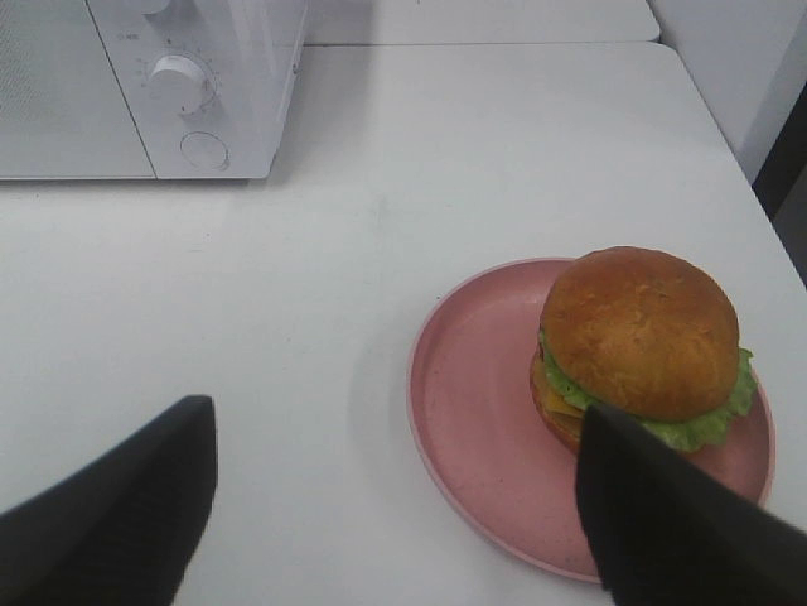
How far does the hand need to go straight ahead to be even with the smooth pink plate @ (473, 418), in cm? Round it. 22
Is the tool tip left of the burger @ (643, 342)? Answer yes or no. Yes
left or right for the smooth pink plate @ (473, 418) right
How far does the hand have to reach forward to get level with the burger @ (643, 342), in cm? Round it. 17
